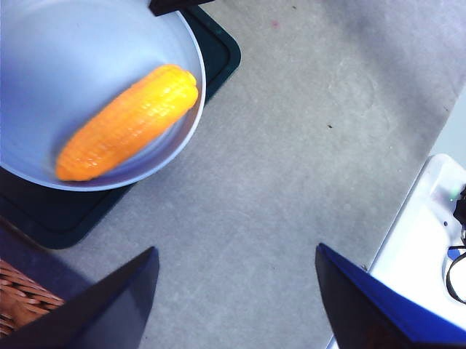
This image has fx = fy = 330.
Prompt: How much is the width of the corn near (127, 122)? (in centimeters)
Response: The corn near (127, 122) measures 4.4cm across.

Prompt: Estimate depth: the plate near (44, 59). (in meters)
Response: Along the camera's viewing axis, the plate near (44, 59) is 0.284m out.

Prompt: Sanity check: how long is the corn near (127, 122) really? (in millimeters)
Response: Measured along its longest side, the corn near (127, 122) is about 135mm.

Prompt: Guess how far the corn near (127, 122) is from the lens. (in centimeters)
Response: Seen from the camera, the corn near (127, 122) lies at a depth of 26.0cm.

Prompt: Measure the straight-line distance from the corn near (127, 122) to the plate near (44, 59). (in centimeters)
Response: The distance separating the corn near (127, 122) and the plate near (44, 59) is roughly 10.2cm.

